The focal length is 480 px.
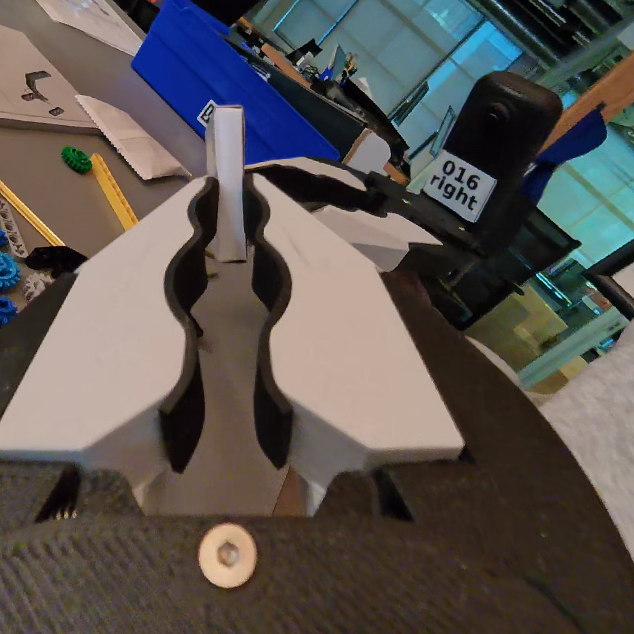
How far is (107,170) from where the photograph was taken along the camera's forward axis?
302mm

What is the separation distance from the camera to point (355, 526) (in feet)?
0.195

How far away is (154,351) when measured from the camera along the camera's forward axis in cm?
7.7

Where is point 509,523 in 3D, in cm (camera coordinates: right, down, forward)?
(2.1, 2.3, 6.7)

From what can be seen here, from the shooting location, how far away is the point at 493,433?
7.6 cm

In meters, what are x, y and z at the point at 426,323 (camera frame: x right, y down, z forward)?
(0.018, 0.000, 0.091)

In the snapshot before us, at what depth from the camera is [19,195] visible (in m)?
0.229

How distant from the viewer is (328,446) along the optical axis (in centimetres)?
7.3

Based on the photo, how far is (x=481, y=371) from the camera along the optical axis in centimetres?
8.4

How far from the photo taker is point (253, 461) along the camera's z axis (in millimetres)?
253

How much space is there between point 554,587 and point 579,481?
0.049 ft

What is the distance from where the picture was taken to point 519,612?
57 millimetres

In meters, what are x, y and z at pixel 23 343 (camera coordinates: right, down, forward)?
(-0.049, 0.004, 0.075)
